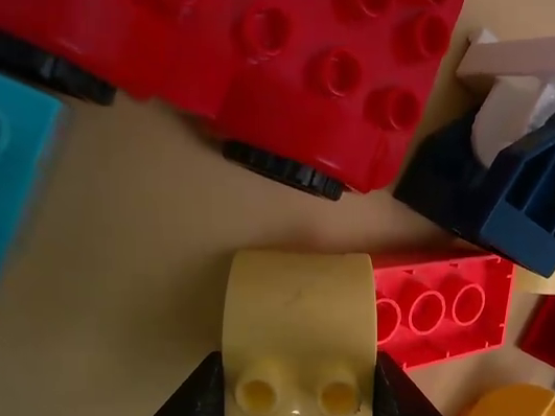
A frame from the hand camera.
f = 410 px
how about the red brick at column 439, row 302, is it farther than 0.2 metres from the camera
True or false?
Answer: False.
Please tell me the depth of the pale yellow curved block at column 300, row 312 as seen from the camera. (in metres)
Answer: Approximately 0.082 metres.
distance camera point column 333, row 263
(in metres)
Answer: Approximately 0.090 metres.
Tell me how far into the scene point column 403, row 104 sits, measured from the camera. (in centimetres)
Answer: Approximately 8.9 centimetres.
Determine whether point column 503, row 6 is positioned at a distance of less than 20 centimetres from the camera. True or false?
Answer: True.
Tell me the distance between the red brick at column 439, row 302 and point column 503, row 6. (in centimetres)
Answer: Approximately 8.9 centimetres.
